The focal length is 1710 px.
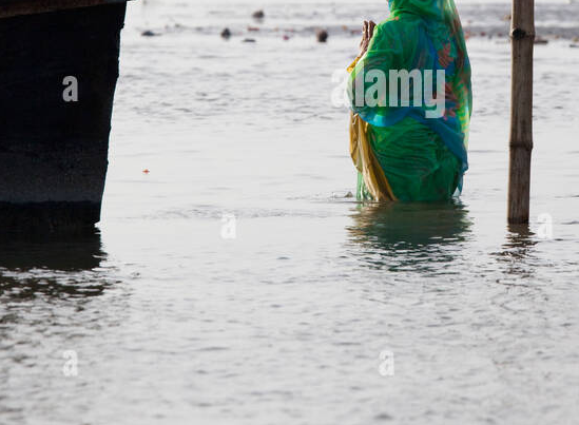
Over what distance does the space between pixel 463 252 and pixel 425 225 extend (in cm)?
78

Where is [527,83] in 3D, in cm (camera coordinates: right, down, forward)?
(114, -61, 812)

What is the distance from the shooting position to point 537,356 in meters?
5.52

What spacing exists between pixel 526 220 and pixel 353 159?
1.16m

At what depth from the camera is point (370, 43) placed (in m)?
8.73

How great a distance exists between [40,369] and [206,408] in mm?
701

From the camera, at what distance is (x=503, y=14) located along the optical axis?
96.2 ft

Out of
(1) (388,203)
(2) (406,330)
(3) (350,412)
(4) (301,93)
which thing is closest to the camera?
(3) (350,412)

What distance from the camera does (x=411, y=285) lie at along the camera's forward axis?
22.0ft

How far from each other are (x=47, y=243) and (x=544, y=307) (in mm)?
2514

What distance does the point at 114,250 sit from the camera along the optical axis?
7.62 m

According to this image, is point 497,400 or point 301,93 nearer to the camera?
point 497,400

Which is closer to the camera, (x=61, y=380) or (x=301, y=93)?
(x=61, y=380)

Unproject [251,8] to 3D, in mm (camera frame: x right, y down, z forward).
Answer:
(-683, -3655, 30759)

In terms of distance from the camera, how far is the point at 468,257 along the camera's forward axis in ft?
24.1

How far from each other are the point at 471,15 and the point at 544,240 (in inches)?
857

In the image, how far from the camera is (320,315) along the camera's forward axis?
6.18 metres

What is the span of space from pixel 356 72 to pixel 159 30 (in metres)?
16.2

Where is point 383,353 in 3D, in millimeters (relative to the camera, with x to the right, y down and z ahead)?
(304, 457, 5567)

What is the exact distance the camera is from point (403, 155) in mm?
8836

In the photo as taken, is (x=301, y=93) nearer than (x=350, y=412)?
No

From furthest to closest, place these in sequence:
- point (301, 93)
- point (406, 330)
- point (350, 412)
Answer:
1. point (301, 93)
2. point (406, 330)
3. point (350, 412)

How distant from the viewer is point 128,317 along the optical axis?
6.16 meters
